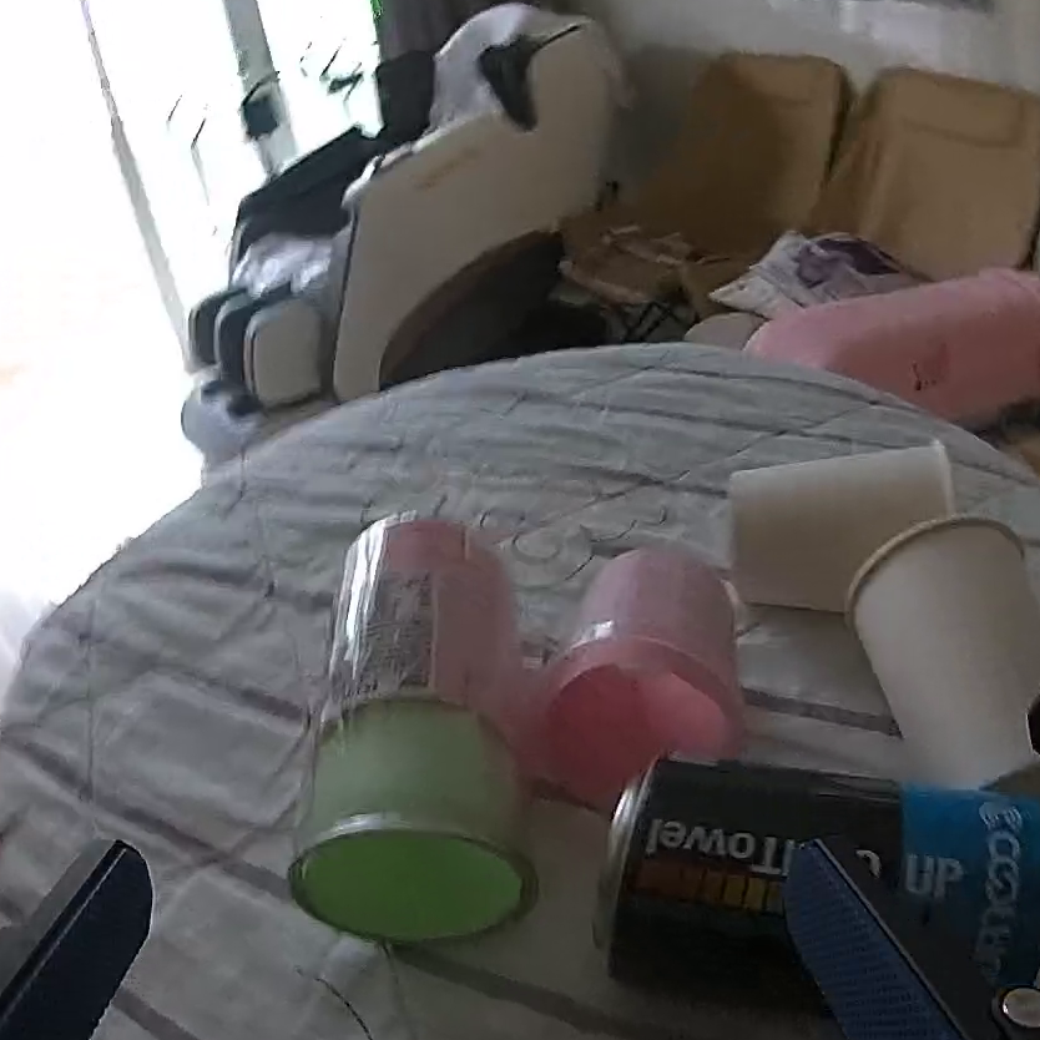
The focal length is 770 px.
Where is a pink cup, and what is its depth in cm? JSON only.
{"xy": [642, 682], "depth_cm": 21.0}
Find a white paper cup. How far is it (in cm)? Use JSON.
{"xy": [948, 620], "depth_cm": 19.9}
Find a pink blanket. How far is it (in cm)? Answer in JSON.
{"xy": [982, 344], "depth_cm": 83.6}
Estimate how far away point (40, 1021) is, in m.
0.071
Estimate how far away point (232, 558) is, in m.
0.377
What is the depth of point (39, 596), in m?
1.684
